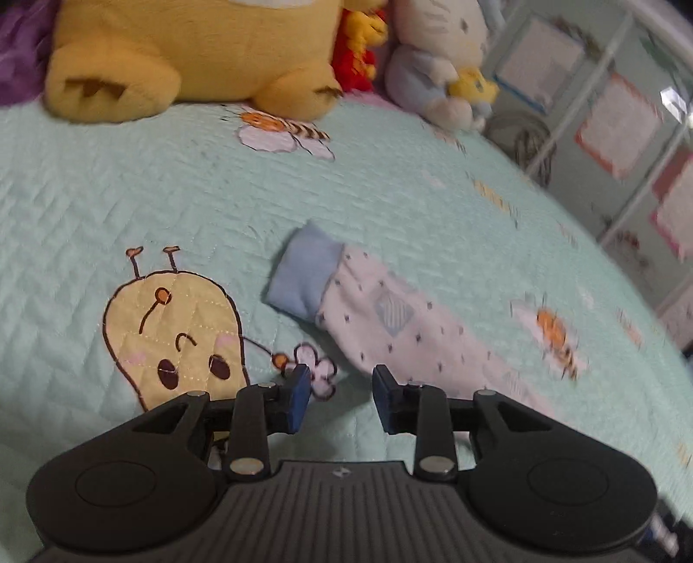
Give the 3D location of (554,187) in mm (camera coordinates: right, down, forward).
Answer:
(1405, -708, 1702)

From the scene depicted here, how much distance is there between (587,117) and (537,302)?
2000 mm

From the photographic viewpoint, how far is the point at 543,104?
149.3 centimetres

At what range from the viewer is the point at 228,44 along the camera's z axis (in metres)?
0.248

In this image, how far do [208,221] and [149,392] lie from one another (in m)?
0.123

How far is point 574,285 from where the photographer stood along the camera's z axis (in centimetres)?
46.6

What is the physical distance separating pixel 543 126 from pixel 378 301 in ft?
7.123

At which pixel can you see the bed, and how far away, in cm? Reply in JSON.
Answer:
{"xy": [129, 195], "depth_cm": 18.2}

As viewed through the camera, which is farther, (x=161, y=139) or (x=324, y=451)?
(x=161, y=139)

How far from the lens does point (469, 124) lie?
0.826 meters

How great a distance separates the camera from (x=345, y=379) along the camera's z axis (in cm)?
16.9

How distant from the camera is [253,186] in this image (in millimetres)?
247

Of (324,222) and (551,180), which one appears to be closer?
(324,222)

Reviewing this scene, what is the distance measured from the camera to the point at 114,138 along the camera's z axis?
0.213m

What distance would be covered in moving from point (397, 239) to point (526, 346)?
15.9 centimetres

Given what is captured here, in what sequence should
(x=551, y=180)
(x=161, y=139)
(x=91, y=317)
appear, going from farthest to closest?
(x=551, y=180) → (x=161, y=139) → (x=91, y=317)

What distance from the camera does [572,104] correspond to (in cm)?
137.1

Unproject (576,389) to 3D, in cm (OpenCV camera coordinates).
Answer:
(24.6, 10.0, 26.2)
